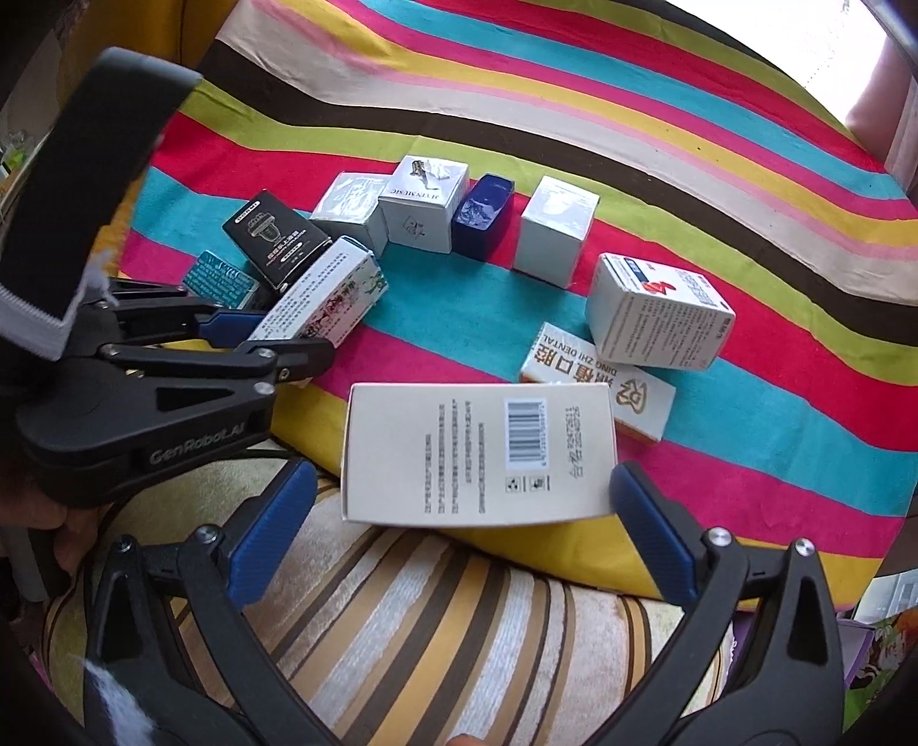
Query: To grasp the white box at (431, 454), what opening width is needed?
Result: 4.9 cm
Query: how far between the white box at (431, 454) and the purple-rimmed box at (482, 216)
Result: 13.1 cm
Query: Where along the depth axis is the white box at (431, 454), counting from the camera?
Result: 11.5 cm
